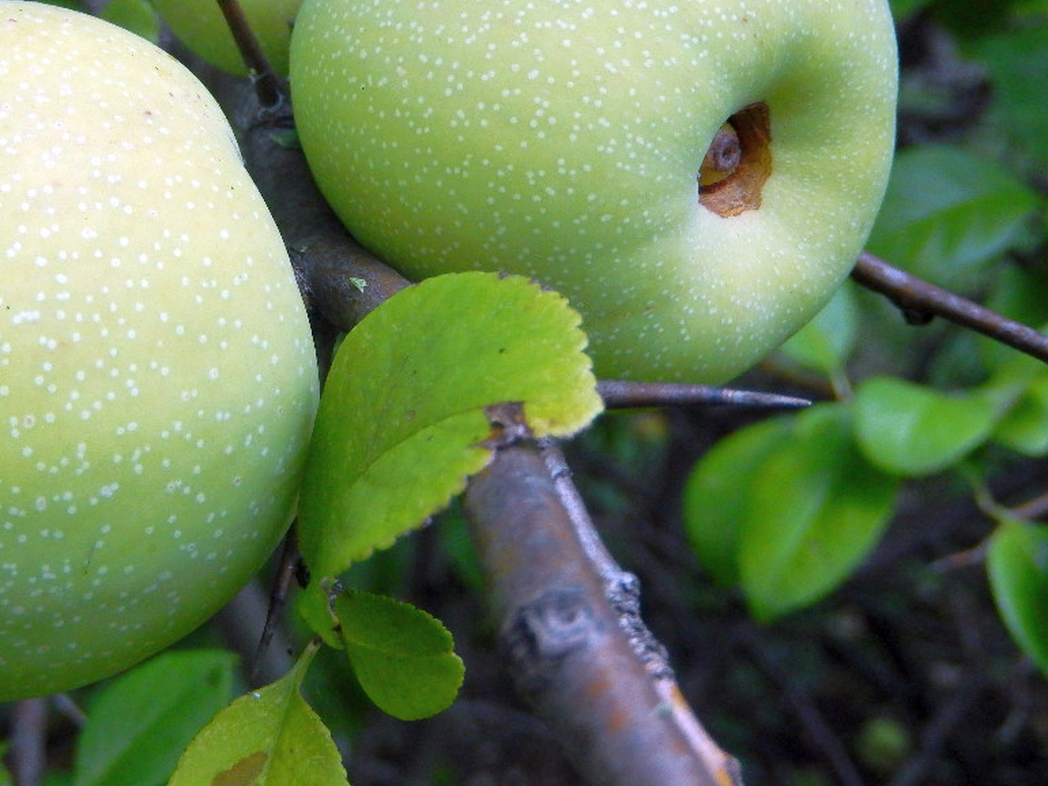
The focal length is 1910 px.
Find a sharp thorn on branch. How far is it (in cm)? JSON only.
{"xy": [692, 397], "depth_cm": 14.9}
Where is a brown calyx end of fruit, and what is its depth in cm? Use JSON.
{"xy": [737, 162], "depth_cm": 19.8}
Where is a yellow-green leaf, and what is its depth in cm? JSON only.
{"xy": [436, 406], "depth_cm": 15.2}
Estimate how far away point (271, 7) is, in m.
0.214
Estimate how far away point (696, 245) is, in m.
0.185
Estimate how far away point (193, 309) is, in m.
0.164
